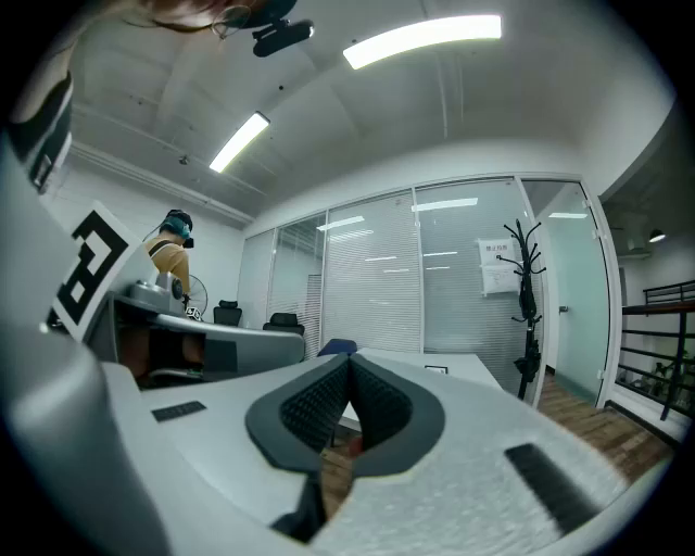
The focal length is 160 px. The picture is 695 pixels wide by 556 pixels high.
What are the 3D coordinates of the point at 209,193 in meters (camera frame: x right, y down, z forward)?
(-2.990, -1.674, 2.630)

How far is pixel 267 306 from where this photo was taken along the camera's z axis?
236.0 cm

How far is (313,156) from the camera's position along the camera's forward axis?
251.2 centimetres

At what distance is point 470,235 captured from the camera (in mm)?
1227

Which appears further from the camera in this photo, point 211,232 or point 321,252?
point 211,232

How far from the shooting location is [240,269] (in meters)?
3.025

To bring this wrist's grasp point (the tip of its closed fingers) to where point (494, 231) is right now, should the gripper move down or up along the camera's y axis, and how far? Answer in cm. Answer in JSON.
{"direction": "up", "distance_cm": 40.6}

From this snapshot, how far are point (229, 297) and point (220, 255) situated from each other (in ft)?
2.806

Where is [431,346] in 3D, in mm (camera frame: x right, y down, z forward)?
(703, 641, 1242)

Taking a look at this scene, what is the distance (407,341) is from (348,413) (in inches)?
38.59

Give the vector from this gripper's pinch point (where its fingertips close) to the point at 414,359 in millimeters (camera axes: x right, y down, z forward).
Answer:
(497, 612, 997)

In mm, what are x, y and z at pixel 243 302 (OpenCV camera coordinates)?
(-2007, 570, 2751)

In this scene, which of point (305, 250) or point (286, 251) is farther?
point (286, 251)

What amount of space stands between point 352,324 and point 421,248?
1.013 m

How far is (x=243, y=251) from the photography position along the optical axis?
308.1 cm

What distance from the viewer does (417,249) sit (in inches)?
57.15

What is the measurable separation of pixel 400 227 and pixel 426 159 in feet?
2.957

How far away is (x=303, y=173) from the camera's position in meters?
2.535

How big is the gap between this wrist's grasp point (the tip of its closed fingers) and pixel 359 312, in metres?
1.550

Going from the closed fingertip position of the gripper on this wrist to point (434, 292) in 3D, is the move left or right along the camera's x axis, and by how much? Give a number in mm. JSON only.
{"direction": "right", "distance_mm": 747}

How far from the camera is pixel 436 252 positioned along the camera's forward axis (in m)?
1.364

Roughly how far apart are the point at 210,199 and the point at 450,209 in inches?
141.99

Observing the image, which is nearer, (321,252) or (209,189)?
(321,252)

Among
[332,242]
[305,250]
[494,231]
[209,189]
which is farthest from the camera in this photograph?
[209,189]

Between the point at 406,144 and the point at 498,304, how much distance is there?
2.020 m

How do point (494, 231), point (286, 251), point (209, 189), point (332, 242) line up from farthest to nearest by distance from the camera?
point (209, 189), point (286, 251), point (332, 242), point (494, 231)

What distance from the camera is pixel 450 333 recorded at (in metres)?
1.193
